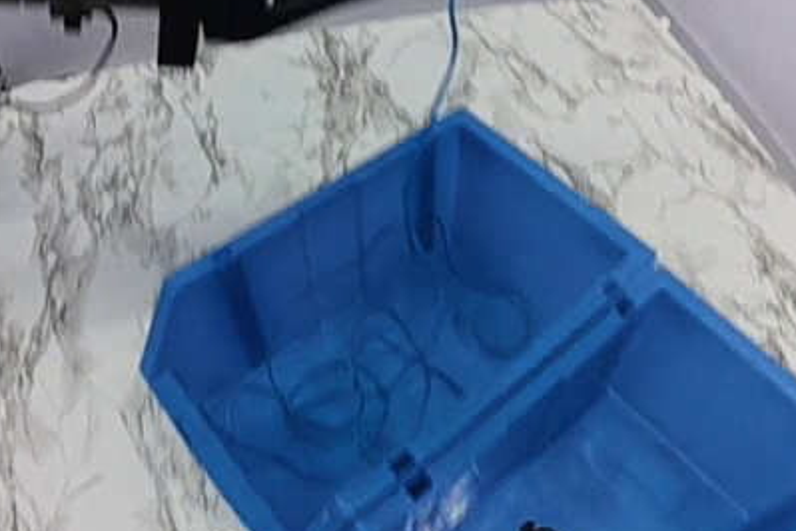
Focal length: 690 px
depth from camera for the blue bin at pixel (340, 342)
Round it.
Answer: Estimated at 43 centimeters.
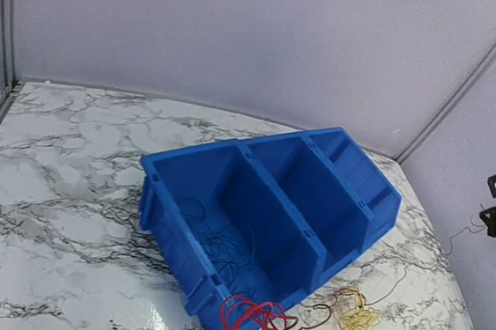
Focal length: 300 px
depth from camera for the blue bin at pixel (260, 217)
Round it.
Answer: Estimated at 42 centimeters.
